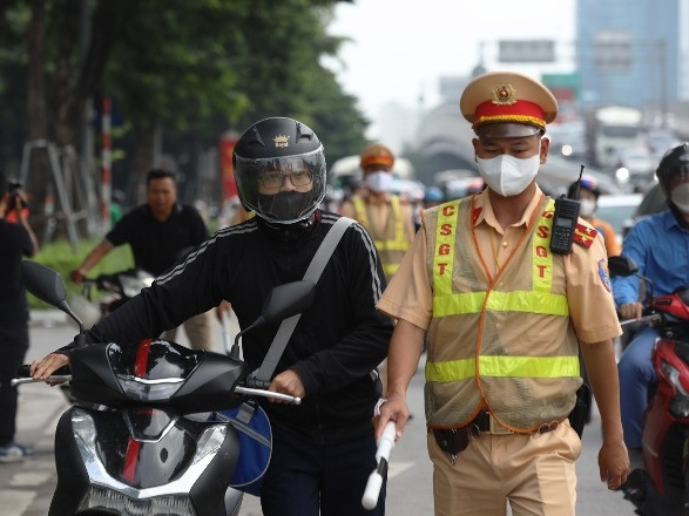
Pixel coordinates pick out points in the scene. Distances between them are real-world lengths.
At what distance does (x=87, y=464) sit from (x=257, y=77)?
58.5 metres

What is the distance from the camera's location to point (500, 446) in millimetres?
8289

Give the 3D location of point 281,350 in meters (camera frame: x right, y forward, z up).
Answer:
(-0.18, 8.70, -0.26)

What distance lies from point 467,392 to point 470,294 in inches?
10.4

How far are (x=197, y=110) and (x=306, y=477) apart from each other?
57445 mm

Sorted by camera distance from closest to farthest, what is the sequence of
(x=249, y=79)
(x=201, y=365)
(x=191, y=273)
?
(x=201, y=365), (x=191, y=273), (x=249, y=79)

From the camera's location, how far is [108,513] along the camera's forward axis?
23.9 ft

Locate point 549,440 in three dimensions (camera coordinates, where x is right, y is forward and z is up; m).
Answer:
(0.56, 8.30, -0.49)

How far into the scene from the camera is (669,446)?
1231 centimetres

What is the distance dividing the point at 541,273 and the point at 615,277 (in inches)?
206

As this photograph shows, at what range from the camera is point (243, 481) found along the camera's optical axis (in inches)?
325

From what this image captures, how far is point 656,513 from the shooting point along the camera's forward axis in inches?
495

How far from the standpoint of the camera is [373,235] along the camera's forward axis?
70.2 ft

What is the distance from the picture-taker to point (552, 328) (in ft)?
27.3

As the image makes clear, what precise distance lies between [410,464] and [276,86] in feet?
166

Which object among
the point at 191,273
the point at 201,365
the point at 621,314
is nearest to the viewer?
the point at 201,365

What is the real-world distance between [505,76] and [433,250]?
0.52 metres

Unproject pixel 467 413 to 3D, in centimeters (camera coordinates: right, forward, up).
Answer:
(33, 829, -42)

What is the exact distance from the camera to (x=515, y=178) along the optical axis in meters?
8.38

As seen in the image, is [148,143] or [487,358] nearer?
[487,358]

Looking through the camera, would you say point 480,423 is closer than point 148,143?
Yes

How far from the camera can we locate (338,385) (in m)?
8.69

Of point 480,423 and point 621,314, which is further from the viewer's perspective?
point 621,314
